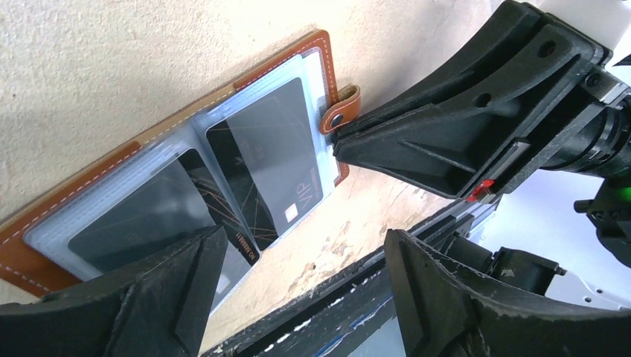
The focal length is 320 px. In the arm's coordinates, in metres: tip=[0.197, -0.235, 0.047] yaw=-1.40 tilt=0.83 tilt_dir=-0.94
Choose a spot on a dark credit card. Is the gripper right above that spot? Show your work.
Dark credit card: at (271, 160)
Spot straight below the gripper: (261, 205)
Offset right in the picture ~ 0.008 m
Offset up in the picture ~ 0.023 m
Picture right, in the arm's axes = (cos(yaw), sin(yaw)) = (cos(-1.40), sin(-1.40)) = (0.170, -0.985)
Picture up, in the arm's axes = (-sin(yaw), cos(yaw)) = (0.985, 0.170)
Move = offset right * picture right + offset up * picture up = 0.008 * (0.170, -0.985) + 0.023 * (0.985, 0.170) = (0.024, -0.004) m
New position = tip + move = (0.197, -0.235) + (0.024, -0.004) = (0.221, -0.239) m
Length of the move = sqrt(0.024**2 + (-0.004)**2) = 0.024 m
Lined up (within 0.02 m)? 0.024 >= 0.02, so no
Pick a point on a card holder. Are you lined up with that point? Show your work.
Card holder: at (18, 253)
Spot straight below the gripper: (261, 205)
Offset right in the picture ~ -0.091 m
Offset up in the picture ~ 0.024 m (measured in the arm's xy plane; from this camera angle, the point appears below the landing spot)
Picture right, in the arm's axes = (cos(yaw), sin(yaw)) = (cos(-1.40), sin(-1.40)) = (0.170, -0.985)
Picture up, in the arm's axes = (-sin(yaw), cos(yaw)) = (0.985, 0.170)
Move = offset right * picture right + offset up * picture up = -0.091 * (0.170, -0.985) + 0.024 * (0.985, 0.170) = (0.008, 0.094) m
New position = tip + move = (0.197, -0.235) + (0.008, 0.094) = (0.205, -0.141) m
Length of the move = sqrt(0.008**2 + 0.094**2) = 0.094 m
Lined up (within 0.02 m)? 0.094 >= 0.02, so no
